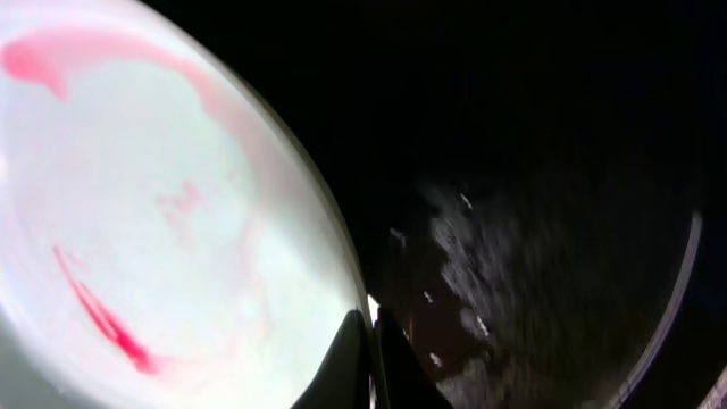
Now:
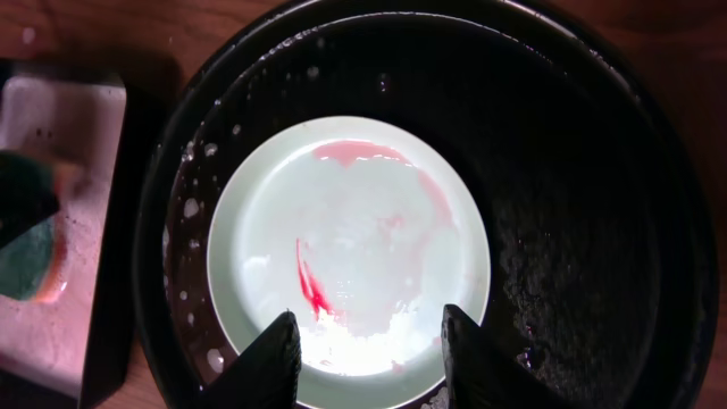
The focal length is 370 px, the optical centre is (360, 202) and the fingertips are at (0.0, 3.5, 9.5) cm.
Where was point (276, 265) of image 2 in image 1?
[39, 295]
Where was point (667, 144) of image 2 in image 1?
out of view
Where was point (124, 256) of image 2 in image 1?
out of view
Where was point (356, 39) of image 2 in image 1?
out of view
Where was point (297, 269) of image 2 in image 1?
[77, 297]
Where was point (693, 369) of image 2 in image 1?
out of view
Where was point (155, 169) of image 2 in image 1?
out of view
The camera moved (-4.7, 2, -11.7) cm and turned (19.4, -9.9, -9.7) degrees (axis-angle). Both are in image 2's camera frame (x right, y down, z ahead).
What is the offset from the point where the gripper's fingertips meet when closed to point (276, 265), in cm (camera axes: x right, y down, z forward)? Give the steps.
In image 1: (39, 295)
Lens distortion: small
With the camera's turn undone = (39, 295) rotated by (-19.4, 9.9, 9.7) degrees = (87, 369)
Shift in x = 87 - 276 = -189 px
Pixels from centre = 87 - 360 = -273 px
Depth = (focal length × move right - pixels from centre × move ahead) / shift = (370 × (-4.7) - (-273) × (-11.7)) / (-189) = (-1739 - 3194.1) / (-189) = -4933.1 / (-189) = 26.1 cm
Right of the camera = (x - centre x) × depth / focal length = (276 - 360) × 26.1 / 370 = -5.9 cm
Down from the camera = (y - centre y) × depth / focal length = (265 - 202) × 26.1 / 370 = 4.4 cm
Offset = (right, down, depth) - fingertips = (-5.9, 4.4, 26.1) - (0.0, 3.5, 9.5) = (-5.9, 0.9, 16.6) cm
If I closed now, would that point be between the fingertips? no
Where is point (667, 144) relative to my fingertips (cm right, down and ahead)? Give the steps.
In image 1: out of view, so can't triangulate
Estimated depth ≈ 19.4 cm
Right of the camera ≈ 16.3 cm
Down from the camera ≈ -3.1 cm
Offset = (right, down, depth) - fingertips = (16.3, -3.1, 19.4) - (0.0, 3.5, 9.5) = (16.3, -6.6, 9.9) cm
If I closed now, would that point be between the fingertips? no
